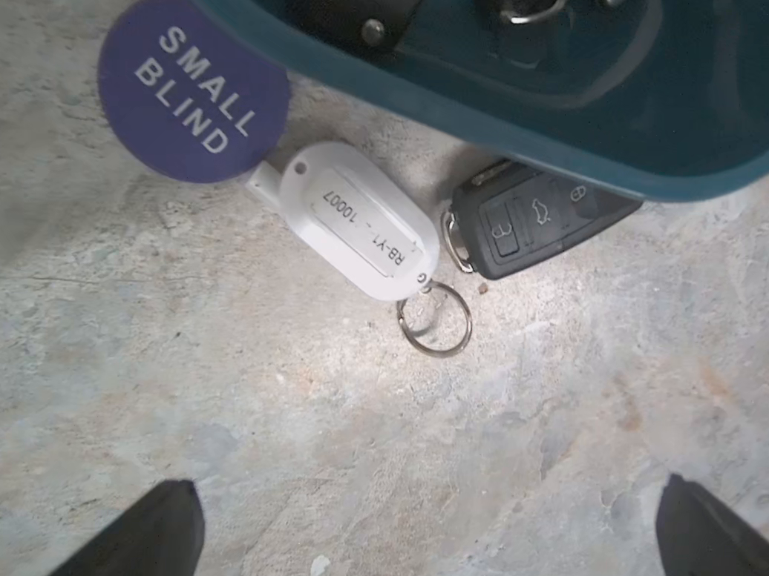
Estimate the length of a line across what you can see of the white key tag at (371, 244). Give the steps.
Actual size ≈ 2.9 cm
Edge pixels: (343, 274), (413, 202)
Size in pixels = √((413 − 343)² + (274 − 202)²) = 100 px
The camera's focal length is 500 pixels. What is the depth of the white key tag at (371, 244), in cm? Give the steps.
Depth = focal length × actual size ÷ size in pixels = 500 × 2.9 ÷ 100 = 14.5 cm
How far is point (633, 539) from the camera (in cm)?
22.9
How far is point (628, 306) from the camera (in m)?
0.193
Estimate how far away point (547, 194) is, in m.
0.155
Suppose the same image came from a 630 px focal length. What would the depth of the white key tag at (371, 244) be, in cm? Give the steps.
Depth = focal length × actual size ÷ size in pixels = 630 × 2.9 ÷ 100 = 18.3 cm
